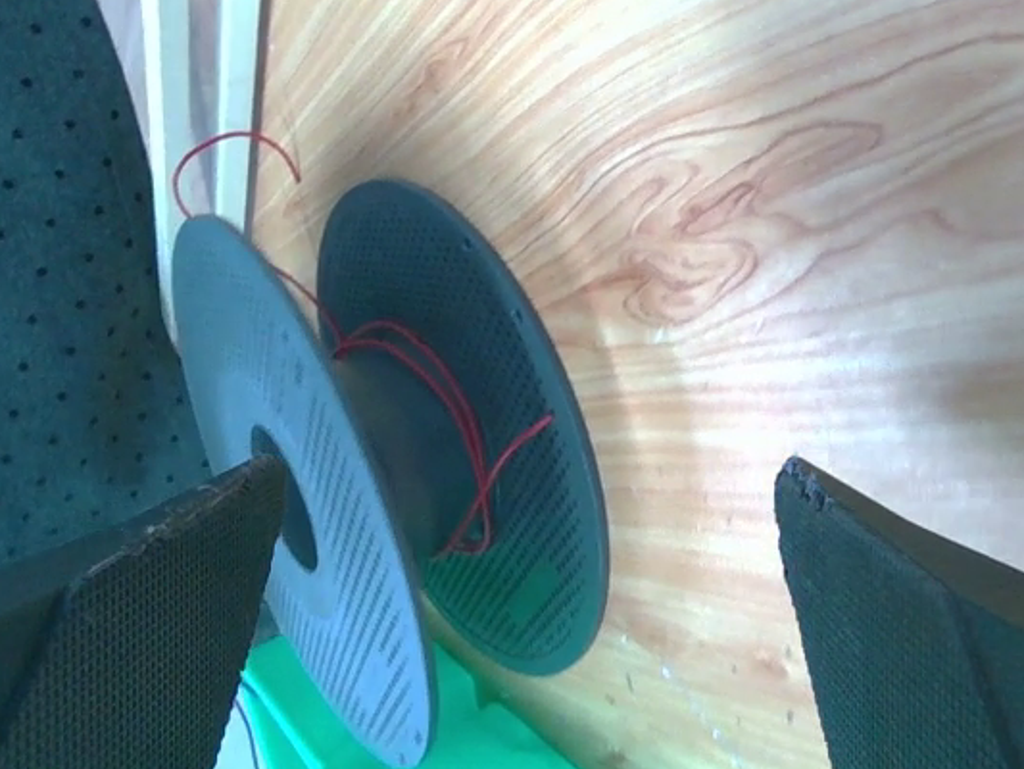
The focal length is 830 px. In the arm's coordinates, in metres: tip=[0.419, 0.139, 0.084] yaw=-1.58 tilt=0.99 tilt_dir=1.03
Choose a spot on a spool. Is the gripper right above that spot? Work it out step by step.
Spool: pixel (342, 414)
Going straight down, the gripper lands at: (757, 387)
Gap right in the image ≈ -0.075 m
Gap up in the image ≈ -0.018 m
Image right, in the arm's axes = (cos(yaw), sin(yaw)) = (cos(-1.58), sin(-1.58)) = (-0.009, -1.000)
Image up, in the arm's axes = (-sin(yaw), cos(yaw)) = (1.000, -0.009)
Move = gap right × image right + gap up × image up = -0.075 × (-0.009, -1.000) + (-0.018) × (1.000, -0.009) = (-0.017, 0.075) m
New position = tip + move = (0.419, 0.139) + (-0.017, 0.075) = (0.402, 0.214) m
Distance to move = √((-0.017)² + 0.075²) = 0.077 m
Lined up (within 0.02 m)? 0.077 ≥ 0.02, so no
